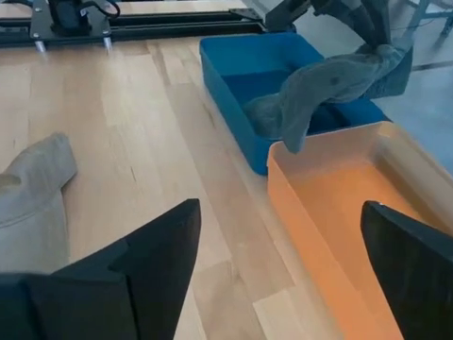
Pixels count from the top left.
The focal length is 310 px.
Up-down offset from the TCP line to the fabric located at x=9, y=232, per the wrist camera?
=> down 3.1 inches
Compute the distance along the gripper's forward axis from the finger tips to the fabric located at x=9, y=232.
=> 4.6 inches
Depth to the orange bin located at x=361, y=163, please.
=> 16.6 inches
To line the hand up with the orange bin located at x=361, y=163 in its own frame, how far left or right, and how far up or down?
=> right 5.5 inches, down 3.3 inches
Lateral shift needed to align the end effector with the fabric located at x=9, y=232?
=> left 8.2 inches
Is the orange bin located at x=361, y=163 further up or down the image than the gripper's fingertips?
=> up
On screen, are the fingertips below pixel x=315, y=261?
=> no
